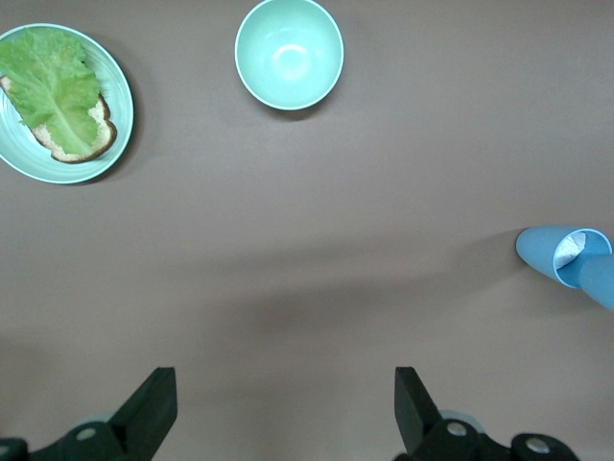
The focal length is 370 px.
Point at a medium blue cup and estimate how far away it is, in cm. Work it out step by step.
Location: (538, 244)
Edge pixels: (548, 275), (574, 227)
Apparent span = sqrt((574 - 548)^2 + (275 - 227)^2) = 55 px
Real span ≈ 6.9 cm
Depth = focal length * real span / apparent span = 370 * 6.9 / 55 = 46.4 cm
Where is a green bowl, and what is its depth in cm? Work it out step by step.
Location: (289, 45)
Edge pixels: (235, 55), (342, 55)
Apparent span = 342 - 235 = 107 px
Real span ≈ 13.6 cm
Depth = focal length * real span / apparent span = 370 * 13.6 / 107 = 47.0 cm
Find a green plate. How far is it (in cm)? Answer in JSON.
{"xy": [22, 151], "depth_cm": 49.9}
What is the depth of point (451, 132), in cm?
53.3
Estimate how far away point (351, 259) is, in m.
0.559
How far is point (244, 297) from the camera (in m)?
0.561
